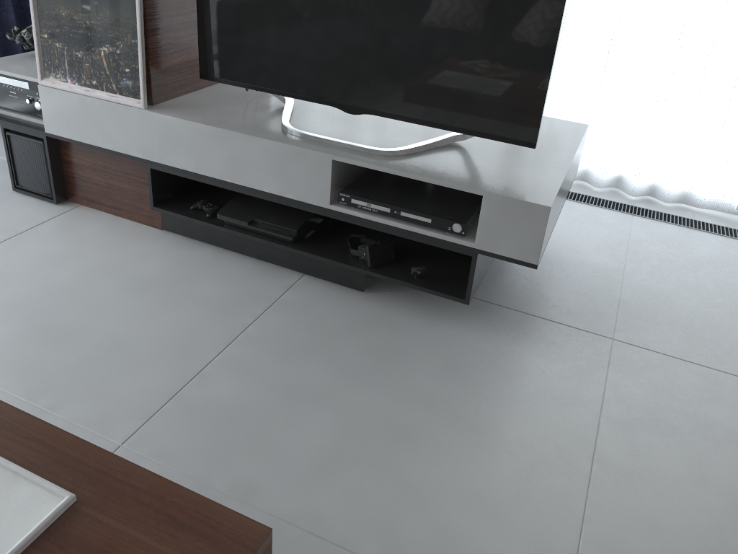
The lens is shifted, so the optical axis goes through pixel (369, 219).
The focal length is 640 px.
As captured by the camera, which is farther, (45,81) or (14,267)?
(45,81)

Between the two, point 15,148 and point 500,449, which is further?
point 15,148

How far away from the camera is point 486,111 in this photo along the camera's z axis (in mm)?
1938

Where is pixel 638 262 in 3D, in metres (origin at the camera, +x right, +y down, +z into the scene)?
(1.09, 0.17, 2.57)

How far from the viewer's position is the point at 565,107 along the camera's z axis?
3125 millimetres

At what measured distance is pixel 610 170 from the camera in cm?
316

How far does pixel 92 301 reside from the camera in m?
2.05

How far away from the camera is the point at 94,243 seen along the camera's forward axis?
7.79 ft

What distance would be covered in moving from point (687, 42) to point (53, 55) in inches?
102

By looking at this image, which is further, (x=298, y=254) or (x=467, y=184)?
(x=298, y=254)

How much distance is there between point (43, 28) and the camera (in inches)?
90.6

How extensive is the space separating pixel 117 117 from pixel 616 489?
197 cm

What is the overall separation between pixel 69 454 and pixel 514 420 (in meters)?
1.11

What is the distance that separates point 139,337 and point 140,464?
1.62 ft

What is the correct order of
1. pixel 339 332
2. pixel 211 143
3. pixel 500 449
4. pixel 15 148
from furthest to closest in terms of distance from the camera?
pixel 15 148 → pixel 211 143 → pixel 339 332 → pixel 500 449

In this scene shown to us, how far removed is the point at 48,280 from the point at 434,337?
1.30 m

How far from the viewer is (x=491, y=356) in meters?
1.95

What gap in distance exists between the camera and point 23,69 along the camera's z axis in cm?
256

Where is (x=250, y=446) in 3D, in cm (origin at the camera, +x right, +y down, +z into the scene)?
(-29, 56, 157)

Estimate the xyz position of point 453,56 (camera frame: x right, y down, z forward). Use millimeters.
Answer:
(255, -491, 1914)

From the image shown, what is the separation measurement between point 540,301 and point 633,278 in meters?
0.46

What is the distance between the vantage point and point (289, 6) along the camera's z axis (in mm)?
2071

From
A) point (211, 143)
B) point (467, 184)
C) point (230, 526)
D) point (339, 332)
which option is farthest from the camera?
point (211, 143)
